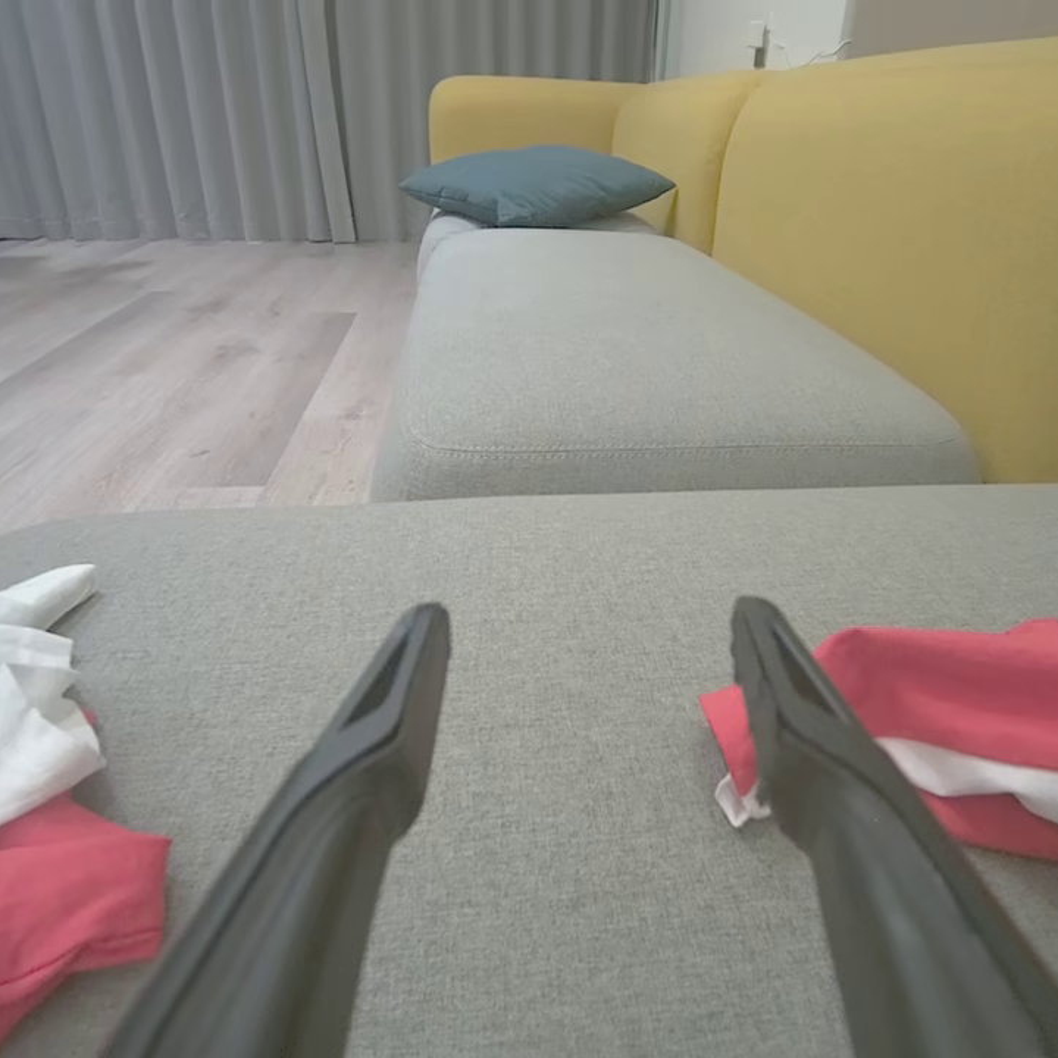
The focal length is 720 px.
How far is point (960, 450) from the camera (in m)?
0.679
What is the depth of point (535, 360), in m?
0.696
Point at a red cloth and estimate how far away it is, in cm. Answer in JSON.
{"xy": [28, 891], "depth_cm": 17.6}
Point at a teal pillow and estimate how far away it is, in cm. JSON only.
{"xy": [550, 185], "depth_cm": 155.7}
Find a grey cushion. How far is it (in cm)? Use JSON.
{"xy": [595, 923], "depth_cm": 20.0}
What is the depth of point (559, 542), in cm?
38.4
